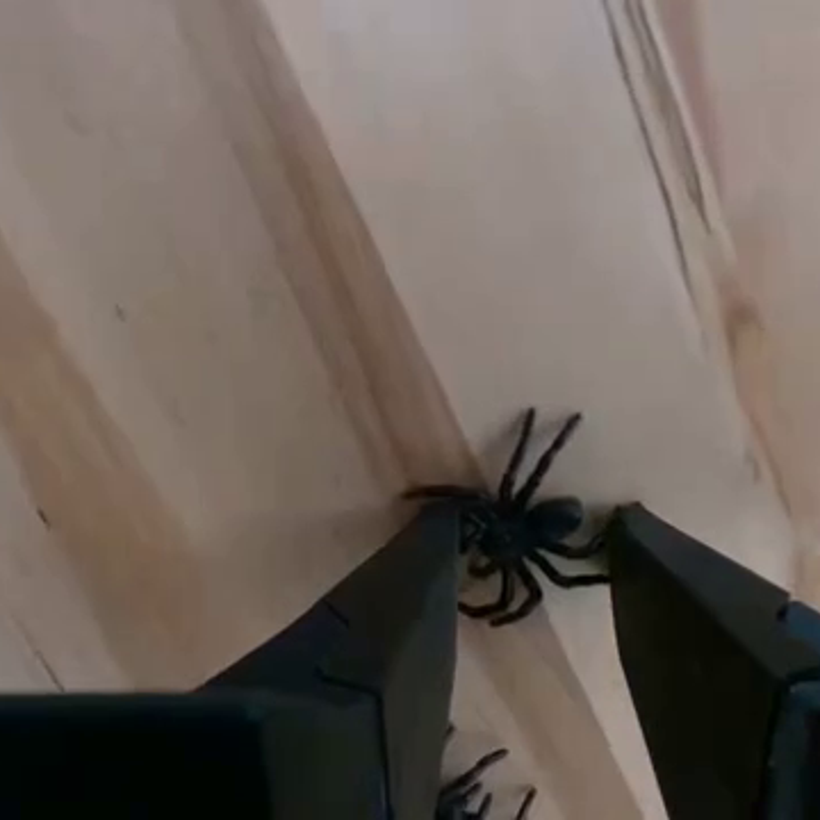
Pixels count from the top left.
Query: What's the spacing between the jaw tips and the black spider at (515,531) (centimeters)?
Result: About 1.1 centimeters from the black spider at (515,531).
